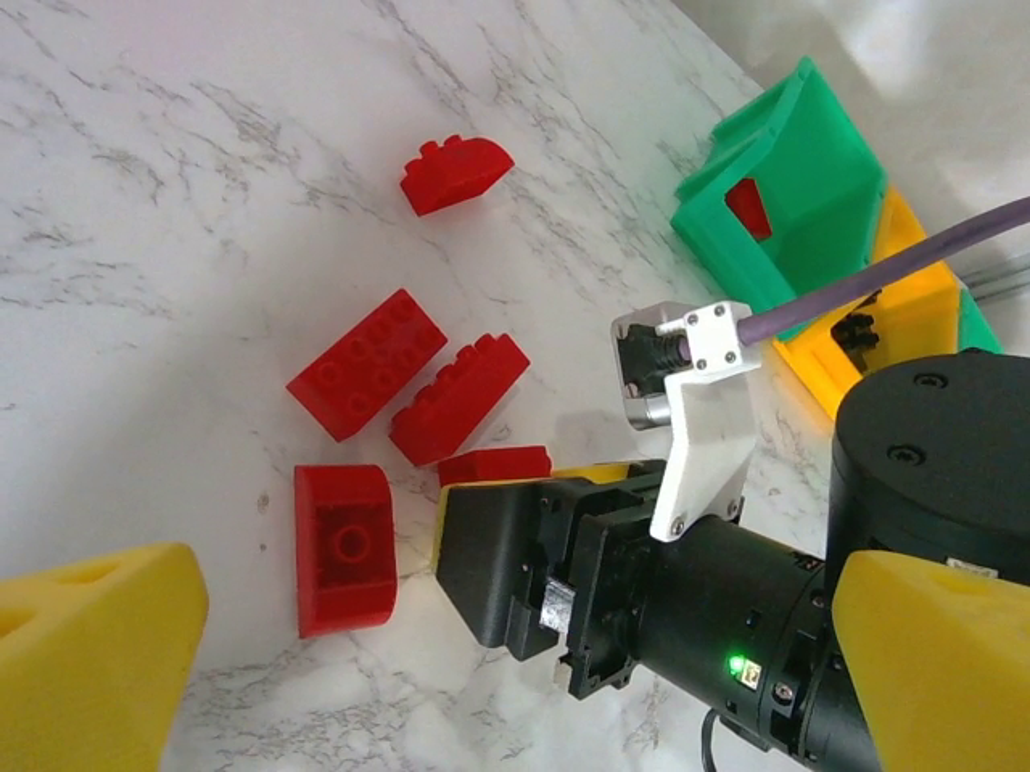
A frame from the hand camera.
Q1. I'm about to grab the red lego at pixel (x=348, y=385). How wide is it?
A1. I'd estimate 3.1 cm.

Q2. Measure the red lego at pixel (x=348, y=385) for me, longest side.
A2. Roughly 6.4 cm at its longest.

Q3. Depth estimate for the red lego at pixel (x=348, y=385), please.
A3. I'd estimate 24.8 cm.

